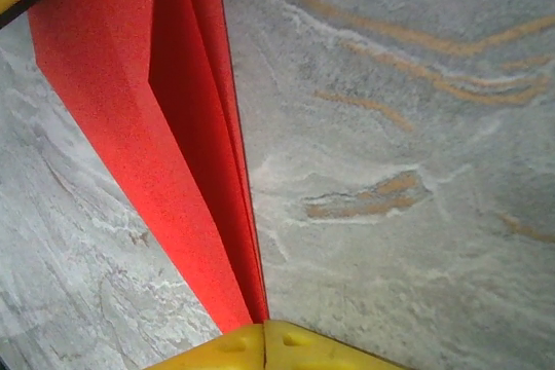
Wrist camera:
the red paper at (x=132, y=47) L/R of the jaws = Left
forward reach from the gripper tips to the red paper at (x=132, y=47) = 4 cm
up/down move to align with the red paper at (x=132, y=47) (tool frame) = Up: 6 cm
